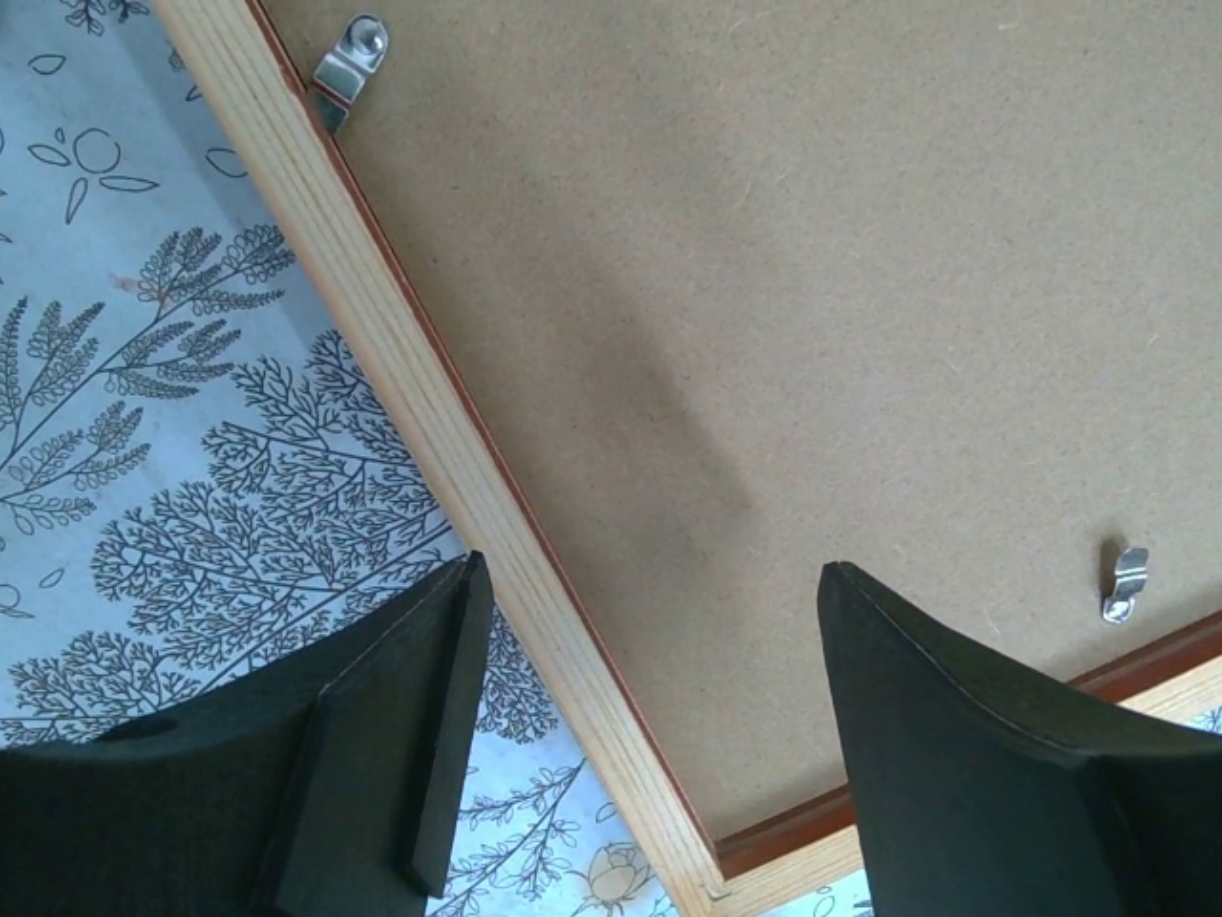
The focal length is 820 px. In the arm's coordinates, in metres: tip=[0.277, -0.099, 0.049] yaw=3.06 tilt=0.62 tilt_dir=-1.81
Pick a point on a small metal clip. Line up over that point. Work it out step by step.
Small metal clip: pixel (1131, 562)
Where the gripper would land: (639, 516)
Error right in the image ~ 0.118 m
Error up in the image ~ -0.015 m
Image right, in the arm's axes = (cos(yaw), sin(yaw)) = (cos(3.06), sin(3.06)) = (-0.997, 0.082)
Image up, in the arm's axes = (-sin(yaw), cos(yaw)) = (-0.082, -0.997)
Move = error right * image right + error up * image up = 0.118 * (-0.997, 0.082) + (-0.015) * (-0.082, -0.997) = (-0.116, 0.025) m
New position = tip + move = (0.277, -0.099) + (-0.116, 0.025) = (0.161, -0.074) m
Length of the move = sqrt((-0.116)**2 + 0.025**2) = 0.119 m
Lined up before moving (within 0.02 m)? 0.119 >= 0.02, so no
